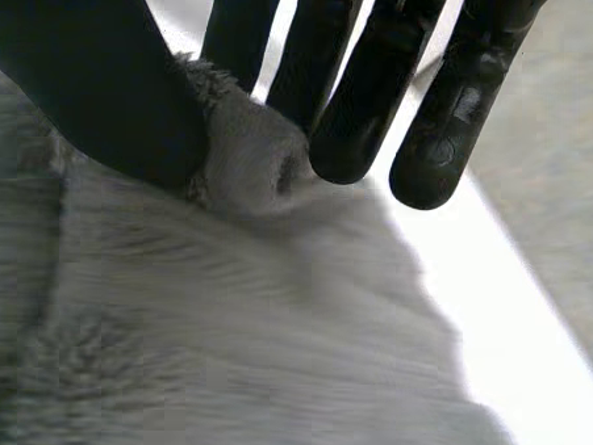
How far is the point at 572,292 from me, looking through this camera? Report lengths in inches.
23.7 inches.
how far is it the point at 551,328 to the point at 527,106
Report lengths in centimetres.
30.5 centimetres.
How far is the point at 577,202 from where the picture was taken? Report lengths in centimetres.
62.7 centimetres.
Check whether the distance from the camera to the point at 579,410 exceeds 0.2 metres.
Yep.
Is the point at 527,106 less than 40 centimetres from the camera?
Nope.
